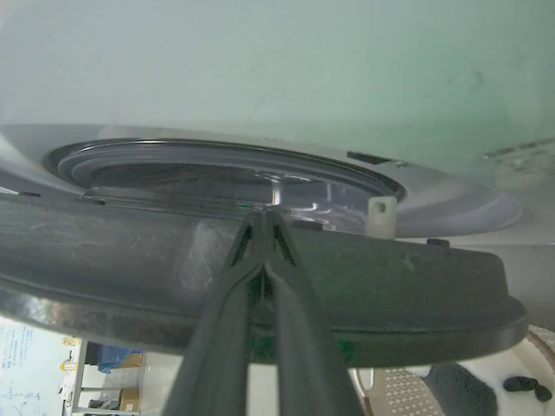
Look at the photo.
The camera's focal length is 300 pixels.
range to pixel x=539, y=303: 18.4 in
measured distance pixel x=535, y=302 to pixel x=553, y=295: 1.0 in
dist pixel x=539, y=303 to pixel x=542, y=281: 1.4 in
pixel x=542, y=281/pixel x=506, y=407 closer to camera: Pixel x=506, y=407
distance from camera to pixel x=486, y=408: 15.9 in
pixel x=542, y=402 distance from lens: 15.1 in
